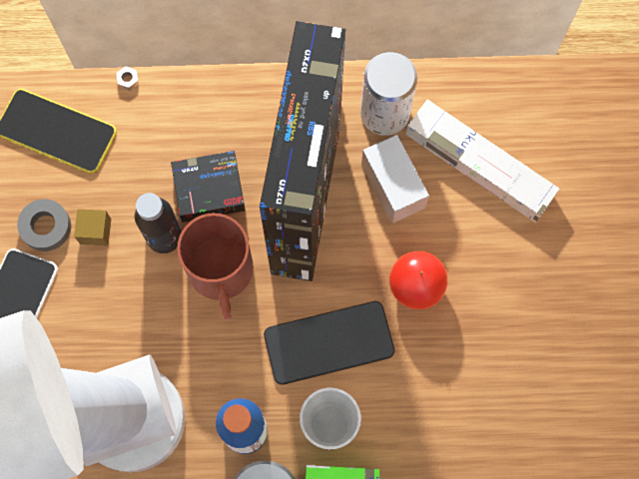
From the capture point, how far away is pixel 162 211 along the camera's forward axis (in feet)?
4.198

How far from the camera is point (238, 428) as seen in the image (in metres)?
1.187

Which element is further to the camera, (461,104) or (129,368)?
(461,104)

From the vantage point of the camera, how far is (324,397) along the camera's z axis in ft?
4.236

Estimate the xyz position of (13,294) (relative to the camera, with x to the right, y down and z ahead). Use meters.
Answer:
(-0.386, 0.070, 1.369)

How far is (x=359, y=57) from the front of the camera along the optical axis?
213.5 centimetres

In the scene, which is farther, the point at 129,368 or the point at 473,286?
the point at 473,286

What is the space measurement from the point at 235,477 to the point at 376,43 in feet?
3.446

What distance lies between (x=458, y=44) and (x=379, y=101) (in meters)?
0.817

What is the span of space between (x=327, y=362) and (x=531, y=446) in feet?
0.884

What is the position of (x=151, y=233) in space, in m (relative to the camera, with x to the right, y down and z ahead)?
(-0.202, -0.008, 1.302)

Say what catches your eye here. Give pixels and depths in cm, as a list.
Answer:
- can (387, 93): 132.1 cm
- block (92, 227): 136.4 cm

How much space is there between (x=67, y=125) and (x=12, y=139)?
0.241 feet

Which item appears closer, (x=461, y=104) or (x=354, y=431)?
(x=354, y=431)

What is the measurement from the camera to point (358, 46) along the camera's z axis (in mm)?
2087

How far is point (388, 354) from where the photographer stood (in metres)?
1.350

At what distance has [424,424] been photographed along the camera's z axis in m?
1.335

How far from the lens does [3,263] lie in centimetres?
138.0
